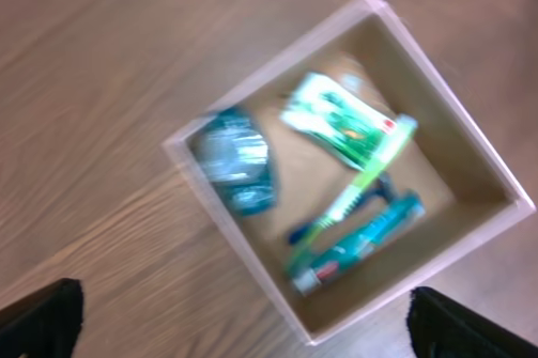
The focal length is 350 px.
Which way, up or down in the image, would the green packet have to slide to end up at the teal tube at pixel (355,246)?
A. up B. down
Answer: B. down
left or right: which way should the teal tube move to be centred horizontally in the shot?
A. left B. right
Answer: A. left
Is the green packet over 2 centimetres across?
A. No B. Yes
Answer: B. Yes
